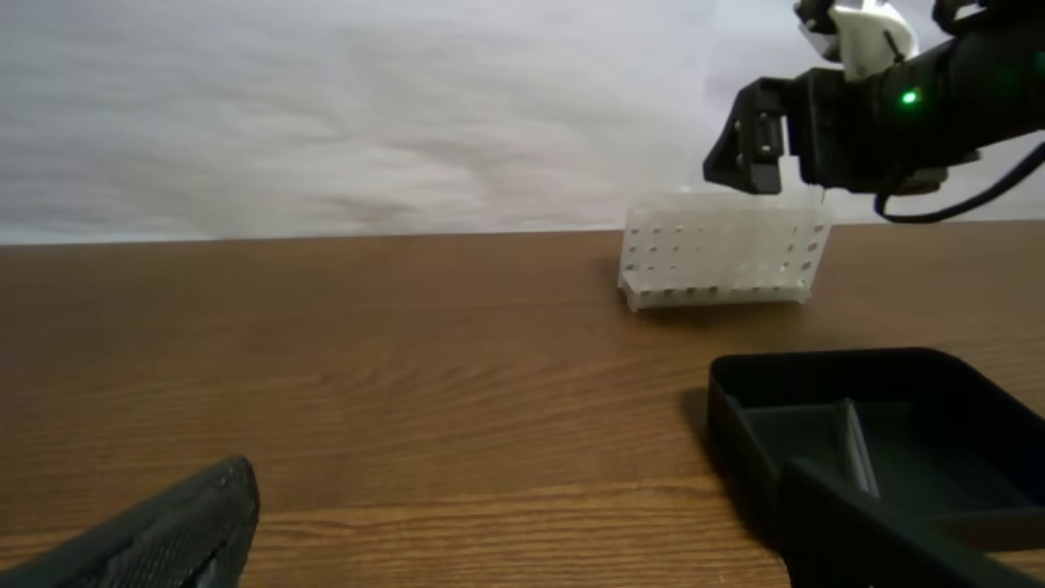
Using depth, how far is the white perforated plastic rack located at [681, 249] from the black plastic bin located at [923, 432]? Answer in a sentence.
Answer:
They're about 8.6 inches apart.
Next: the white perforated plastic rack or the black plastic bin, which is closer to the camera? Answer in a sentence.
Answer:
It looks like the black plastic bin is nearer.
